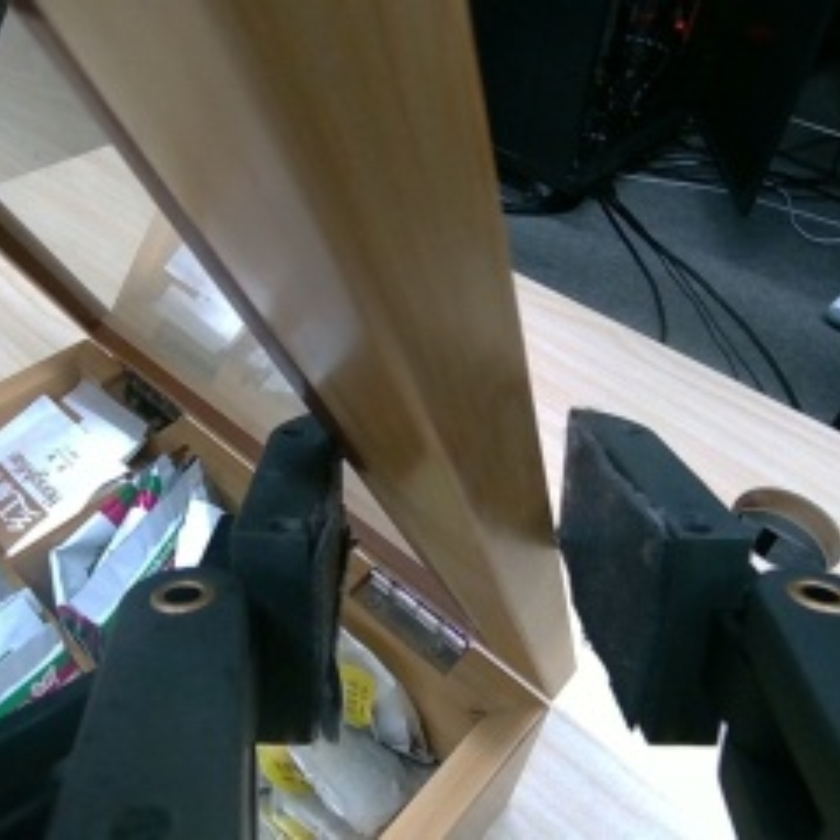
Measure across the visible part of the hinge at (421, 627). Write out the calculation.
Actual size ~ 3.6 cm
Edge pixels: (366, 581), (457, 657)
Apparent size = sqrt((457 - 366)**2 + (657 - 581)**2) = 119 px
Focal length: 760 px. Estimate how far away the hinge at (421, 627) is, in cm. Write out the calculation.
Distance = focal length * actual size / apparent size = 760 * 3.6 / 119 = 23.0 cm
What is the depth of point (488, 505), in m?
0.086
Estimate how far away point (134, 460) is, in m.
0.279
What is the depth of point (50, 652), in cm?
20.9
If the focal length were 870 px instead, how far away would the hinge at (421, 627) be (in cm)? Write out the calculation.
Distance = focal length * actual size / apparent size = 870 * 3.6 / 119 = 26.3 cm
